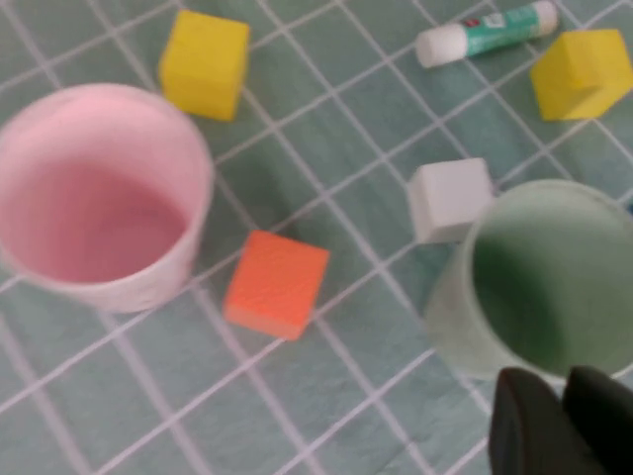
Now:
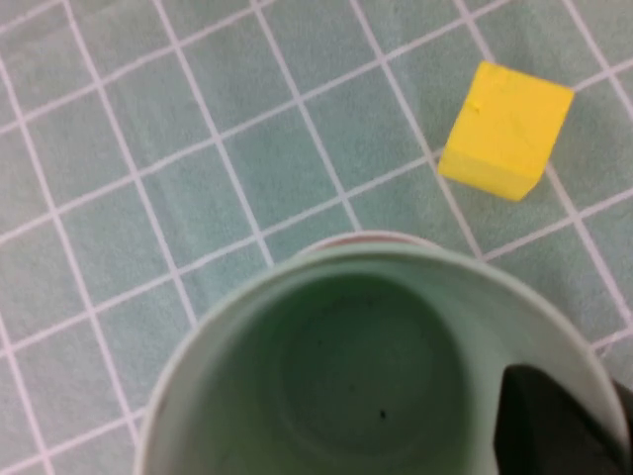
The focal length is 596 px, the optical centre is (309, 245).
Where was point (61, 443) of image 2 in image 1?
out of view
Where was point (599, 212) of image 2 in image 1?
[290, 122]
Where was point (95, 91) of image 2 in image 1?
out of view
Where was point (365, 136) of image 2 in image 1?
hidden
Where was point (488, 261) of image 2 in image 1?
[216, 165]
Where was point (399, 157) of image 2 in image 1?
hidden
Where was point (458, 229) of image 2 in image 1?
hidden
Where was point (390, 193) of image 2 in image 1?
hidden
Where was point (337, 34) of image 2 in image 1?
[73, 15]
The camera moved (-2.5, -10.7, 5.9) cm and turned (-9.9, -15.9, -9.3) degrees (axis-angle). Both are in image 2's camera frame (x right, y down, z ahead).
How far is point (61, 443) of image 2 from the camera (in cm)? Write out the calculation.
Same point in image 1: out of view, so can't triangulate
Depth: about 26.7 cm
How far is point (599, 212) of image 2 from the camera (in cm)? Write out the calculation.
Same point in image 1: (290, 122)
Lens distortion: small
With the camera's turn undone = (290, 122) rotated by (9.9, 15.9, 9.3) degrees = (493, 15)
Disparity in y = 15 - 212 = -197 px
Pixels from centre = 15 - 245 = -230 px
Depth = (focal length * move down - pixels from centre * move ahead) / disparity = (596 * (-10.7) - (-230) * 5.9) / (-197) = (-6377.2 - (-1357)) / (-197) = -5020.2 / (-197) = 25.5 cm
